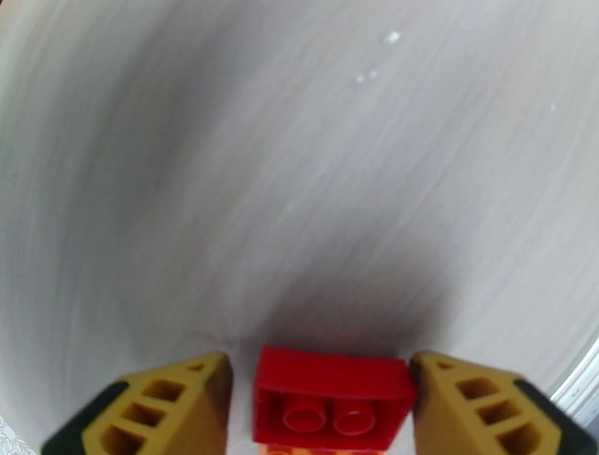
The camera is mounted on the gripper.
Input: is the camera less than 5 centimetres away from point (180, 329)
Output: Nope.
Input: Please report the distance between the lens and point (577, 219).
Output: 8.7 centimetres.
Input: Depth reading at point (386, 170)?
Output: 8.4 centimetres.
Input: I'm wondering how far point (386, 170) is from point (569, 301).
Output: 10.6 centimetres.
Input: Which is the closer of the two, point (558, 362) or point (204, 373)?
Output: Point (204, 373).
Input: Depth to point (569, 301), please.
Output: 9.6 centimetres.
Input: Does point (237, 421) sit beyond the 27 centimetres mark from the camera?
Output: Nope.
